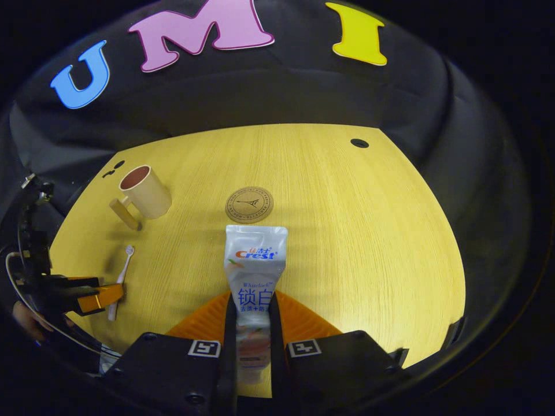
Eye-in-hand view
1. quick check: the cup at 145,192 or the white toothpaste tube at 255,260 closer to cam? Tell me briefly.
Pretty sure it's the white toothpaste tube.
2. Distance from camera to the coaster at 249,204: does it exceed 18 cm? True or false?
true
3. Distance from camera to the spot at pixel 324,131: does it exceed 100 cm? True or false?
false
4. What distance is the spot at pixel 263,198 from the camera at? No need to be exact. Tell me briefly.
Looks like 37 cm.
